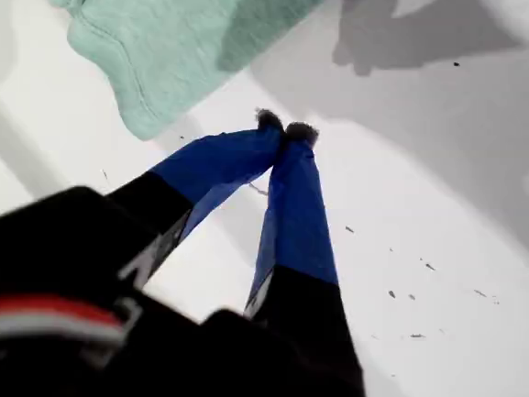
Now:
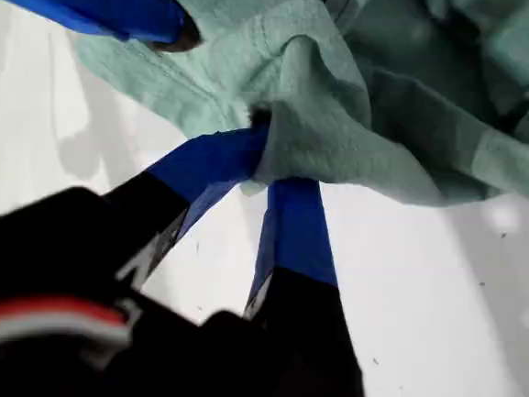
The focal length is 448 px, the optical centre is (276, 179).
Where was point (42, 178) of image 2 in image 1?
out of view
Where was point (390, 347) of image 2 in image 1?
[362, 217]
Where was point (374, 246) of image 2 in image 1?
[287, 90]
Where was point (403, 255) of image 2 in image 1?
[327, 84]
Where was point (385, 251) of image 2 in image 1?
[303, 91]
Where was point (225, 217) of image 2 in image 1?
[122, 138]
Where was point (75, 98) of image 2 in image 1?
out of view
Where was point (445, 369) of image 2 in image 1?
[438, 217]
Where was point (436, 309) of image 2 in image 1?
[398, 141]
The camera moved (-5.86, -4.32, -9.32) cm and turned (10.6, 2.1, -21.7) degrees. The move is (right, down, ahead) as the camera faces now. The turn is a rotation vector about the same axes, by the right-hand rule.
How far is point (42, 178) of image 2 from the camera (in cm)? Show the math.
In image 1: out of view, so can't triangulate
Estimated depth ≈ 59.2 cm
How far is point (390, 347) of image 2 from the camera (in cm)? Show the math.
In image 1: (362, 217)
Lens distortion: small
Corrected for the turn = (362, 217) rotated by (-10.6, -2.1, 21.7) degrees = (312, 328)
Shift in x = 312 - 390 = -78 px
Pixels from centre = 312 - 276 = 36 px
Depth = (focal length * move right - pixels from centre * move ahead) / shift = (448 * (-5.86) - 36 * (-9.32)) / (-78) = (-2625.28 - (-335.52)) / (-78) = -2289.76 / (-78) = 29.4 cm
